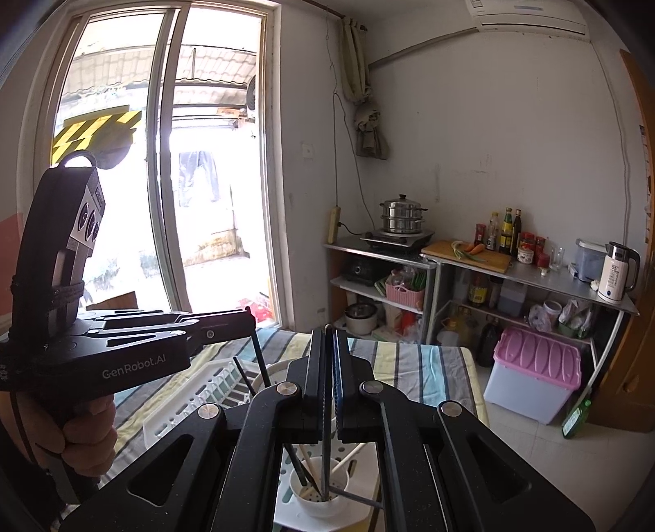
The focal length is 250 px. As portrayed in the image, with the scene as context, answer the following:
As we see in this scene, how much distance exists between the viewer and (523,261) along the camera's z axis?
1.021m

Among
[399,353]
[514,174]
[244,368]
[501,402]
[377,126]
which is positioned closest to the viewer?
[244,368]

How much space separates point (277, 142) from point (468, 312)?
151.9cm

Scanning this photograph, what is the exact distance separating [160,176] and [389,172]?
1453mm

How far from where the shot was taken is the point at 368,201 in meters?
1.787

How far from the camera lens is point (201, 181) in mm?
2577

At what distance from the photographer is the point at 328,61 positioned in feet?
4.008

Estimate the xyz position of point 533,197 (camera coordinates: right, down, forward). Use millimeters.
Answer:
(1171, -437, 1012)

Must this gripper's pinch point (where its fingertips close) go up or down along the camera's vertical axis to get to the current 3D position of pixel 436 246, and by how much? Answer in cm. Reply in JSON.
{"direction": "up", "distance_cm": 19.0}

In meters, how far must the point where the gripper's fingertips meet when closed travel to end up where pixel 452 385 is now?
0.421

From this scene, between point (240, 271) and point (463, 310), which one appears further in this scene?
point (240, 271)

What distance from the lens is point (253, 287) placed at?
260.4cm

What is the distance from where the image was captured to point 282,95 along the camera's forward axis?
3.773 ft

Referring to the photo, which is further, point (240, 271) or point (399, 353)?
point (240, 271)

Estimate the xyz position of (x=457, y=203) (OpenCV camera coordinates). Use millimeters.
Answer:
(828, -446, 1382)

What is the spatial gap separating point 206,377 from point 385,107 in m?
1.885

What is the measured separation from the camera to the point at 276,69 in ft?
3.579

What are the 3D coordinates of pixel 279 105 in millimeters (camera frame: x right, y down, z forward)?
(-257, -947, 1166)

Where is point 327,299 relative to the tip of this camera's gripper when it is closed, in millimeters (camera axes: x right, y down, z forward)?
(10, 136, 1643)

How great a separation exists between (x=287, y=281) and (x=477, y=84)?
1.782 m

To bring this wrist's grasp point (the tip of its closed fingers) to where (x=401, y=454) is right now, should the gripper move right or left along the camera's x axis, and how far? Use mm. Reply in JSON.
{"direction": "right", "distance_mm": 18}

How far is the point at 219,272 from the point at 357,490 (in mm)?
3137

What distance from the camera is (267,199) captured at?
1390mm

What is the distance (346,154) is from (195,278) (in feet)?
7.683

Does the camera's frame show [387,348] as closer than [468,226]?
Yes

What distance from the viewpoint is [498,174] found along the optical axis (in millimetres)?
1139

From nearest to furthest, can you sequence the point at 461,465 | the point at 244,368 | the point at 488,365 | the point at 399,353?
the point at 461,465 < the point at 244,368 < the point at 399,353 < the point at 488,365
